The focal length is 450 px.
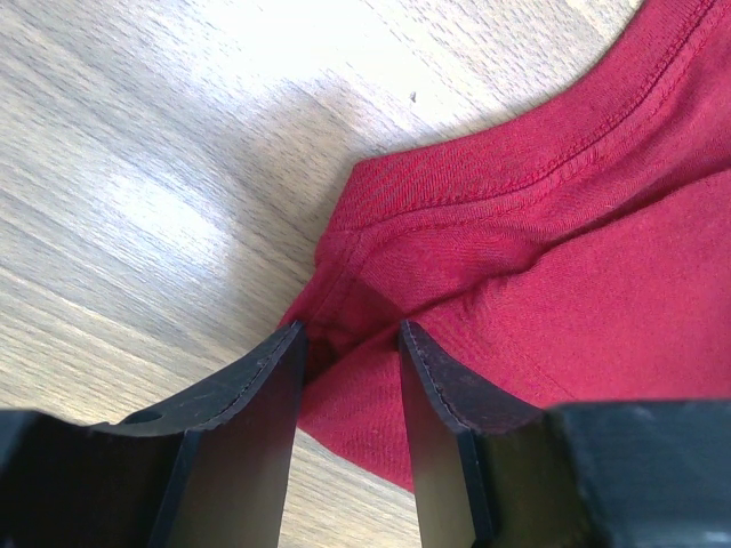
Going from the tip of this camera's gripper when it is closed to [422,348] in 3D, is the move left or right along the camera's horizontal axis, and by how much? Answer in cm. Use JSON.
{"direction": "right", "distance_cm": 1.9}

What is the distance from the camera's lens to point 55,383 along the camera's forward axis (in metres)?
0.146

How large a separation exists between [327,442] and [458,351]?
0.190 feet

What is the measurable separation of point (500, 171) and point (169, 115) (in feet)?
0.322

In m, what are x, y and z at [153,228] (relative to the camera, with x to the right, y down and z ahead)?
(-0.065, -0.016, 0.134)

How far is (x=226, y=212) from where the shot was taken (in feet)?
0.445

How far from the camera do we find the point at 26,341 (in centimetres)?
14.0

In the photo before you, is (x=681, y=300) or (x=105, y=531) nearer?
(x=105, y=531)

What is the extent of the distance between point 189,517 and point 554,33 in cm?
15.1

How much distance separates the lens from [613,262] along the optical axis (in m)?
0.151

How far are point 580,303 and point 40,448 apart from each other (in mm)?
156

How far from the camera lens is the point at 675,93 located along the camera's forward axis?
13.7cm

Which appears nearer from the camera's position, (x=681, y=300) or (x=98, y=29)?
(x=98, y=29)

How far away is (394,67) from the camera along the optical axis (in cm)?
12.9

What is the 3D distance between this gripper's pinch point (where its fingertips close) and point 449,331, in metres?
0.033

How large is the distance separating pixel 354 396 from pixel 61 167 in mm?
113

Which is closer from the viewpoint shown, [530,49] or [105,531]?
[105,531]

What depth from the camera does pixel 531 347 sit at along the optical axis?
158 millimetres

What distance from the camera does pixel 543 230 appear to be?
144 mm

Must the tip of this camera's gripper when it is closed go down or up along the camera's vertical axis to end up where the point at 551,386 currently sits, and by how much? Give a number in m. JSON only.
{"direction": "down", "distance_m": 0.024}

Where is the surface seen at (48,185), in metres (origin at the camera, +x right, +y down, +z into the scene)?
(-0.091, -0.027, 0.126)

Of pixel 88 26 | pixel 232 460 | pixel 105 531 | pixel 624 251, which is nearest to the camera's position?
pixel 105 531

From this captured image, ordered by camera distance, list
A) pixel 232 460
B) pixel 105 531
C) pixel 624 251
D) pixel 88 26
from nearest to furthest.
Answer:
pixel 105 531 < pixel 232 460 < pixel 88 26 < pixel 624 251

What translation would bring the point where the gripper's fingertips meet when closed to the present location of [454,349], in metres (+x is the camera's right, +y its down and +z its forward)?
(0.035, 0.008, 0.005)

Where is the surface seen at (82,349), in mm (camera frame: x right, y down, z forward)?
(-92, 22, 143)

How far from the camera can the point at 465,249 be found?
14.3 centimetres

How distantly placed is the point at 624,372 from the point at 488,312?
6.7 centimetres
